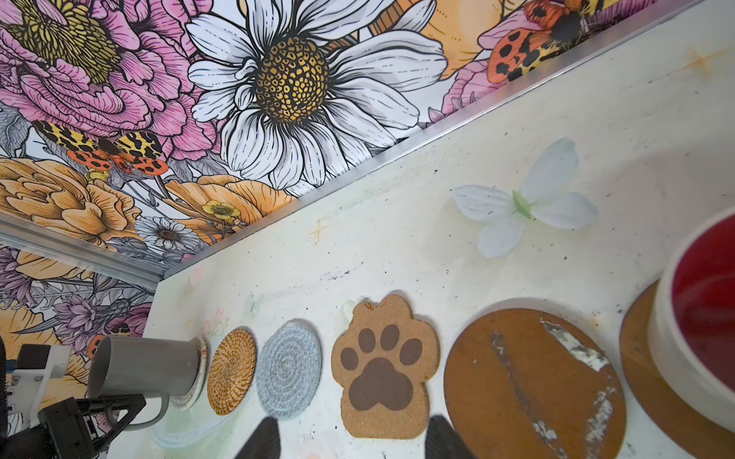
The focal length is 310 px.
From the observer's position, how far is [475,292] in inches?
10.58

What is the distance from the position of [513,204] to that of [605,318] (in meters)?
0.109

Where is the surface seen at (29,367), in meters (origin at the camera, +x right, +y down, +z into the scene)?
(-0.387, 0.146, 0.318)

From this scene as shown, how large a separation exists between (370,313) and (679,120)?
280mm

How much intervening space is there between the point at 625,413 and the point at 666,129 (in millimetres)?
192

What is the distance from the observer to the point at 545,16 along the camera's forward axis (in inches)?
12.50

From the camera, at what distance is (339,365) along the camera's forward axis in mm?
309

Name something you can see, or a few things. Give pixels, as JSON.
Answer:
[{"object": "clear coaster", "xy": [201, 371]}, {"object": "red-lined white mug", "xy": [728, 323]}]

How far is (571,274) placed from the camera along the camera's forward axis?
23.5cm

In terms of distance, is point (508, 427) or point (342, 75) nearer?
point (508, 427)

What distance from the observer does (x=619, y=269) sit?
220 mm

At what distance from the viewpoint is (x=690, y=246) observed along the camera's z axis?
13.3 centimetres

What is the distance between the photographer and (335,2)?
0.297 metres

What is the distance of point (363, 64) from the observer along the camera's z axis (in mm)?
345

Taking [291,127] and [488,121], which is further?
[291,127]

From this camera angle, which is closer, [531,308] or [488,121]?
[531,308]

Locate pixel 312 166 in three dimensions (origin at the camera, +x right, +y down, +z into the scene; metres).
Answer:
(-0.084, -0.086, 0.467)

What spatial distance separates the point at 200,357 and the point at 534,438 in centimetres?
45.9
